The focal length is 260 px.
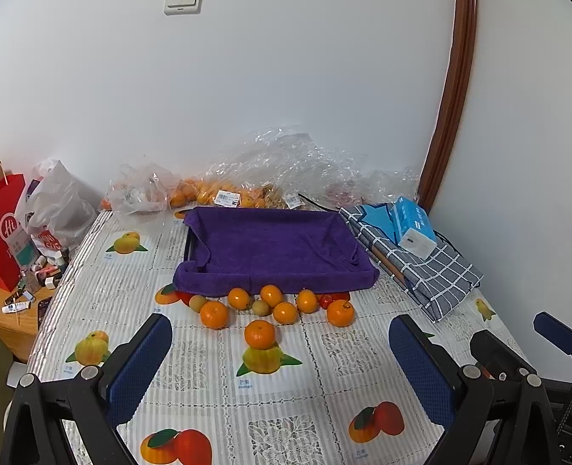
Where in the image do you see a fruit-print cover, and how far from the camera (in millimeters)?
(285, 435), 229 millimeters

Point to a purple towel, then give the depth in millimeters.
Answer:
(273, 244), 517 millimeters

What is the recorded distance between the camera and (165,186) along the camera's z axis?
493 millimetres

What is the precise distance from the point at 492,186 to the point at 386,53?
1.545ft

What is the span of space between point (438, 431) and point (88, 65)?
1010mm

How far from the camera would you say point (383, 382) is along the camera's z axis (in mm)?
299

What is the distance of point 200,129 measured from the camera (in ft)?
1.961

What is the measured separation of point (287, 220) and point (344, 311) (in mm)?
269

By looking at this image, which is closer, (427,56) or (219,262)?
(219,262)

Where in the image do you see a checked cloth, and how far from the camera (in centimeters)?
(427, 264), 52.8 centimeters

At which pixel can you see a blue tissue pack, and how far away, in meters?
(413,228), 0.510 meters

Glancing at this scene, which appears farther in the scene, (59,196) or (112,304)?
(59,196)

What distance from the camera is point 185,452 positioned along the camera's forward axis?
188 mm

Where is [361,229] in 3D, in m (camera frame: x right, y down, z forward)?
(0.160, -0.006, 0.543)

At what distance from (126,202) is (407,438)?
56.7 cm

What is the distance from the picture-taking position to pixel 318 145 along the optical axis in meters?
0.683

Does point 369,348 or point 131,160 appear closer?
point 369,348

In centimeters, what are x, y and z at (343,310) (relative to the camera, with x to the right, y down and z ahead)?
(8.5, 11.5, 36.6)

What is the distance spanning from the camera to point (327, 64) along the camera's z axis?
1.852 feet

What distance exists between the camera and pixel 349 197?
67.3cm

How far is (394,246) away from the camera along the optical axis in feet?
1.710
